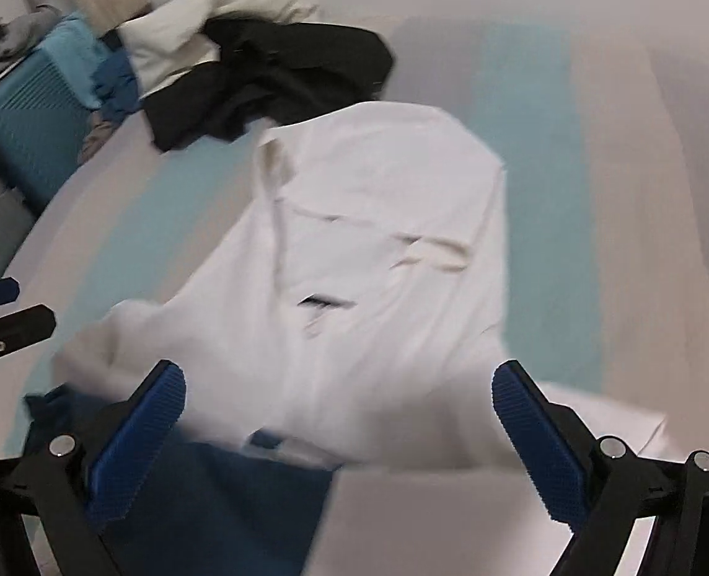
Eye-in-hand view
Compute the depth of pixel <266, 204> in camera coordinates. No need to be exact. Write numbers in words.
Thirty-seven centimetres.
Depth reading at the teal suitcase at <28, 130>? No need to be exact. Write numbers in words.
Fifty-one centimetres.
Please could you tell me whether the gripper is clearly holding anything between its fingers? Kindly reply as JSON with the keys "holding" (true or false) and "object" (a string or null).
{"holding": false, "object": null}
In this picture, how far from the camera is pixel <361, 143>? No need to be exact. Write numbers in words.
Forty centimetres.
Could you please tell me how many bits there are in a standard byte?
A standard byte has eight bits.
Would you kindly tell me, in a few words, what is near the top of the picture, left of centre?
A crumpled black cloth or garment
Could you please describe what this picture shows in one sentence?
A robot gripper with two blue-padded fingers is above a white garment with a dark blue section, spread out on a striped surface, with more crumpled fabric in the background.
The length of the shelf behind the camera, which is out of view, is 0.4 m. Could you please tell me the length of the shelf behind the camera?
The shelf behind the camera is 0.4 m long.
